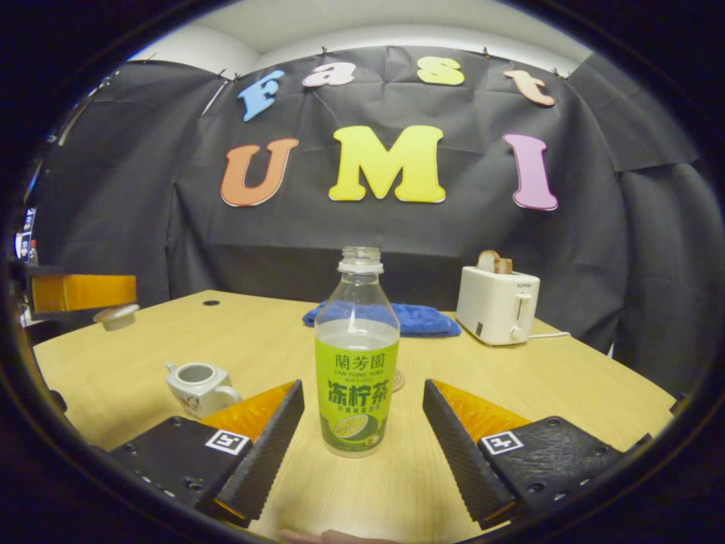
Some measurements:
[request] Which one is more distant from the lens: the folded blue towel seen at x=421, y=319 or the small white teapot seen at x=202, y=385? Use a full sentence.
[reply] Of the folded blue towel seen at x=421, y=319 and the small white teapot seen at x=202, y=385, the camera is farther from the folded blue towel.
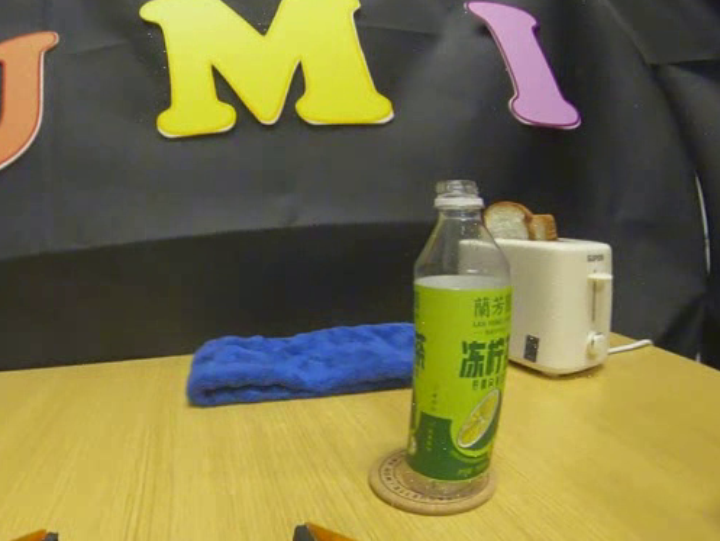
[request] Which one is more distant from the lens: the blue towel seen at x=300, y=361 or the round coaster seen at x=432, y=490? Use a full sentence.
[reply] Of the blue towel seen at x=300, y=361 and the round coaster seen at x=432, y=490, the camera is farther from the blue towel.
